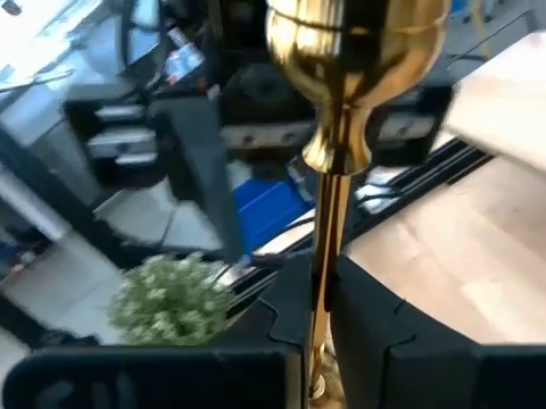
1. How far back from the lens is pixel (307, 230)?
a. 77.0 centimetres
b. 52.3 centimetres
a. 77.0 centimetres
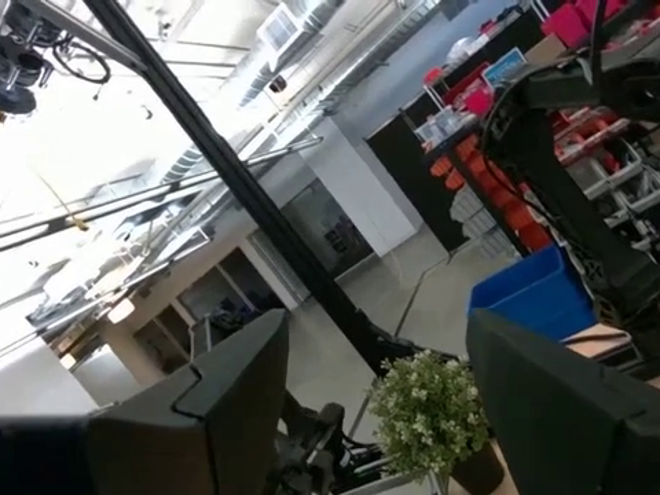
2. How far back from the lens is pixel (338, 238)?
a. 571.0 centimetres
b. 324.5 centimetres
a. 571.0 centimetres
